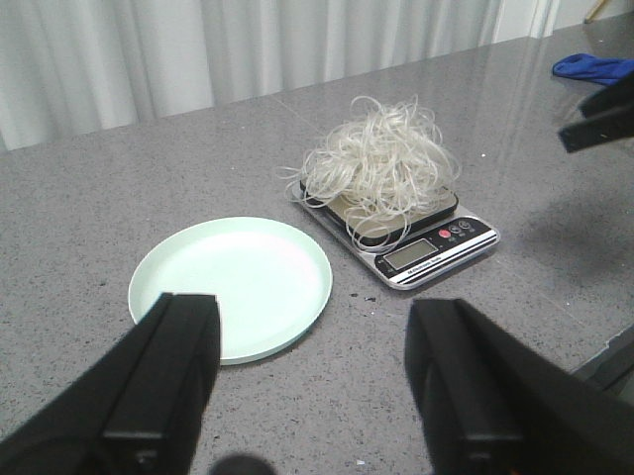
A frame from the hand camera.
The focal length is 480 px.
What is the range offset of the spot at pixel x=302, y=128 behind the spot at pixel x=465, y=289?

Something like 10.9 inches.

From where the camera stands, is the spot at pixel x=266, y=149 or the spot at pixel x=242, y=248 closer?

The spot at pixel x=242, y=248 is closer to the camera.

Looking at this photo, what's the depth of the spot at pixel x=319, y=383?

The spot at pixel x=319, y=383 sits about 15.0 inches away.

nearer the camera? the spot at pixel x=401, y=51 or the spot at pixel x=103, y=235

The spot at pixel x=103, y=235 is the nearer one.

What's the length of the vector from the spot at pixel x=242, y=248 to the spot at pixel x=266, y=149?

Looks like 8.9 inches.

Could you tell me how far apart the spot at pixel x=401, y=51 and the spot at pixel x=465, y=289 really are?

They're about 25.4 inches apart.

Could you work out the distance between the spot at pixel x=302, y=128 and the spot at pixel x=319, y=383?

Around 17.7 inches.

